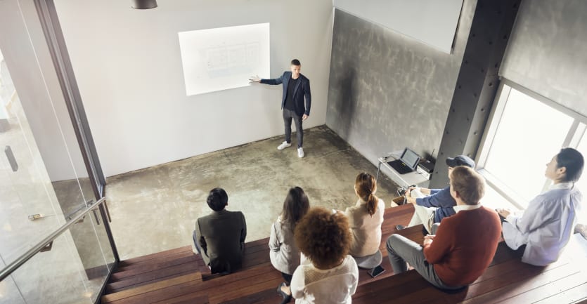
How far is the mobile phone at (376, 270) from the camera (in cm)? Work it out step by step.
Opposite edges: (369, 275), (383, 267)
Physical span across the view ~ 13.5 cm
Span in pixels = sqrt((383 - 369)**2 + (275 - 267)**2) = 16 px
Focal length ~ 390 px
Distance = focal length * physical span / span in pixels = 390 * 13.5 / 16 = 329.1 cm
